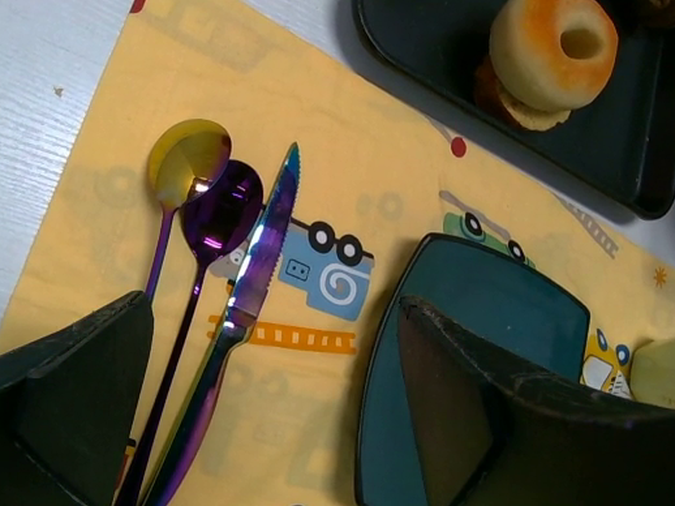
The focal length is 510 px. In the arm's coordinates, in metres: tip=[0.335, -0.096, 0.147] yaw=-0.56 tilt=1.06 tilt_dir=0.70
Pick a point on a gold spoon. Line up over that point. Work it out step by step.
Gold spoon: at (188, 157)
Going straight down, the gripper lands at: (161, 301)
Offset right in the image ≈ 0.006 m
Offset up in the image ≈ 0.073 m
Image right, in the arm's axes = (cos(yaw), sin(yaw)) = (cos(-0.56), sin(-0.56)) = (0.847, -0.531)
Image up, in the arm's axes = (-sin(yaw), cos(yaw)) = (0.531, 0.847)
Move = offset right * image right + offset up * image up = 0.006 * (0.847, -0.531) + 0.073 * (0.531, 0.847) = (0.044, 0.059) m
Target = tip + move = (0.335, -0.096) + (0.044, 0.059) = (0.379, -0.037) m
Length of the move = sqrt(0.044^2 + 0.059^2) = 0.074 m
Already lined up (within 0.02 m)? 0.074 >= 0.02, so no
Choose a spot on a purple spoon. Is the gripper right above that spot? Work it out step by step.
Purple spoon: at (219, 211)
Going straight down, the gripper lands at: (161, 301)
Offset right in the image ≈ 0.023 m
Offset up in the image ≈ 0.045 m
Image right, in the arm's axes = (cos(yaw), sin(yaw)) = (cos(-0.56), sin(-0.56)) = (0.847, -0.531)
Image up, in the arm's axes = (-sin(yaw), cos(yaw)) = (0.531, 0.847)
Move = offset right * image right + offset up * image up = 0.023 * (0.847, -0.531) + 0.045 * (0.531, 0.847) = (0.043, 0.026) m
Target = tip + move = (0.335, -0.096) + (0.043, 0.026) = (0.378, -0.070) m
Length of the move = sqrt(0.043^2 + 0.026^2) = 0.050 m
Lined up (within 0.02 m)? 0.050 >= 0.02, so no
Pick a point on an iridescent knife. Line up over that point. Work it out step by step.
Iridescent knife: at (257, 283)
Going straight down, the gripper lands at: (161, 301)
Offset right in the image ≈ 0.052 m
Offset up in the image ≈ 0.010 m
Image right, in the arm's axes = (cos(yaw), sin(yaw)) = (cos(-0.56), sin(-0.56)) = (0.847, -0.531)
Image up, in the arm's axes = (-sin(yaw), cos(yaw)) = (0.531, 0.847)
Move = offset right * image right + offset up * image up = 0.052 * (0.847, -0.531) + 0.010 * (0.531, 0.847) = (0.049, -0.019) m
Target = tip + move = (0.335, -0.096) + (0.049, -0.019) = (0.384, -0.115) m
Length of the move = sqrt(0.049^2 + (-0.019)^2) = 0.053 m
Already lined up (within 0.02 m)? 0.053 >= 0.02, so no
